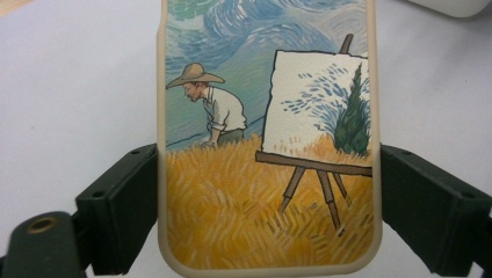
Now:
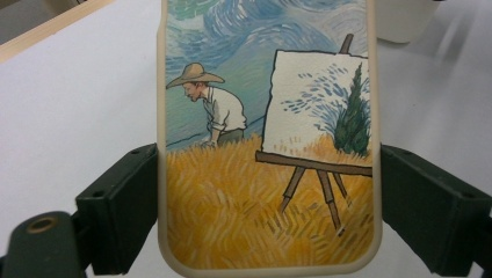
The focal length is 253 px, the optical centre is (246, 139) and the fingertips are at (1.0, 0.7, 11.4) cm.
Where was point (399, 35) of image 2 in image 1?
[457, 9]
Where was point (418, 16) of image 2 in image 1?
out of view
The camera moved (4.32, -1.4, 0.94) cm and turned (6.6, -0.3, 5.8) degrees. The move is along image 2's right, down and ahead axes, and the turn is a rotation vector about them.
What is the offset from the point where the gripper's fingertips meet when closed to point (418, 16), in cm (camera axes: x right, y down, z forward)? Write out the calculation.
Match in image 1: out of view, so can't triangulate
Depth by eye ≈ 21.7 cm
Right of the camera ≈ 15.0 cm
Down from the camera ≈ -10.7 cm
Offset = (right, down, depth) − fingertips = (15.0, -10.7, 21.7) − (1.0, 0.7, 11.4) = (14.0, -11.4, 10.3) cm
Would the fingertips close on that exact spot? no
